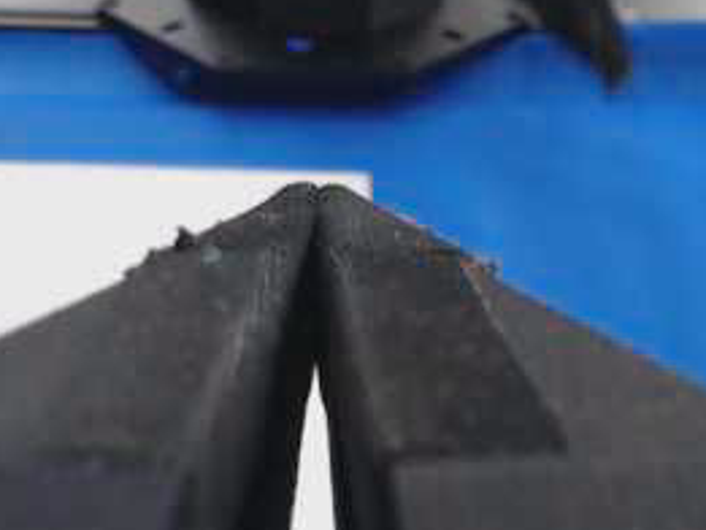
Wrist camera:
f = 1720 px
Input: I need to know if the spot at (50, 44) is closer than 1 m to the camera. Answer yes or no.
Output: yes
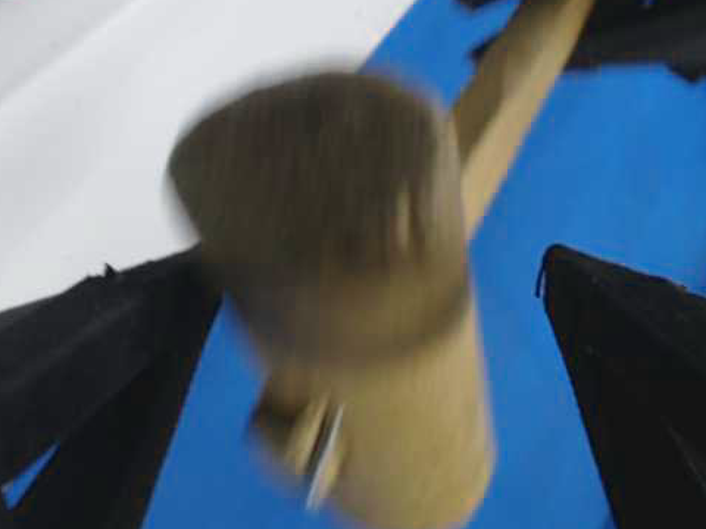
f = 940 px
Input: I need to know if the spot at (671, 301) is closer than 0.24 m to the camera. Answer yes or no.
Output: yes
